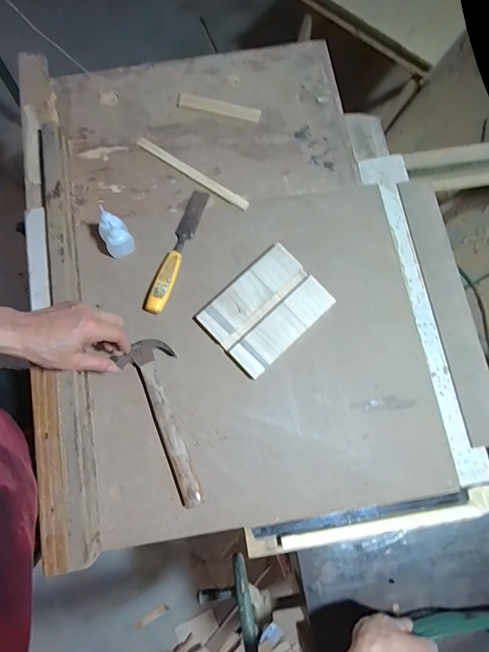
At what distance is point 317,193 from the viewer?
26.40 inches

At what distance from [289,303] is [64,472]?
425mm

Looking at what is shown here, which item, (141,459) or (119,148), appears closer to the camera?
(141,459)

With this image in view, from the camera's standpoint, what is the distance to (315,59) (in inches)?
29.27

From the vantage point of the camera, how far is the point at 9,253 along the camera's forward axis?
1.613 m

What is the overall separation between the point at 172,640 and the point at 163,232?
141.5 cm

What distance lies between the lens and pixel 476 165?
0.842 m

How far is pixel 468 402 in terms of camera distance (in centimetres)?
60.9

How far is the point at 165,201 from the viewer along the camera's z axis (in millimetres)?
636

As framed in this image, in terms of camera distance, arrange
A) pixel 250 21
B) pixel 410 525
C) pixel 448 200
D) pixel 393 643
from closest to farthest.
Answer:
pixel 393 643
pixel 410 525
pixel 448 200
pixel 250 21

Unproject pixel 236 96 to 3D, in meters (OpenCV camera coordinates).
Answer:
(-0.021, -0.458, 0.715)

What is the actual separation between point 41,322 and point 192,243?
0.297m

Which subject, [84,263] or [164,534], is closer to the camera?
[164,534]

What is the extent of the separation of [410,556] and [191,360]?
1.523 feet

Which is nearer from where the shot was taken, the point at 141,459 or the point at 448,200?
the point at 141,459

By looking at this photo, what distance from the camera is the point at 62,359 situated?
407 mm

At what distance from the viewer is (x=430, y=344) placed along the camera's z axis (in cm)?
62.2

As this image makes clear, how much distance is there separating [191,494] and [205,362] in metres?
0.201

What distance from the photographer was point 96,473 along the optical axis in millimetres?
509

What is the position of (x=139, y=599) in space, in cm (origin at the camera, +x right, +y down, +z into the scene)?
(-39.6, 101.9, 124.4)

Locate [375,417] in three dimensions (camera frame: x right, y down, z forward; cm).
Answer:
(20.8, 14.8, 58.5)

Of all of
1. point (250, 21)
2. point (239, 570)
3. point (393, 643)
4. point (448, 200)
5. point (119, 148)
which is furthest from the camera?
point (250, 21)

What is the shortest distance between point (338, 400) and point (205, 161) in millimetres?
498
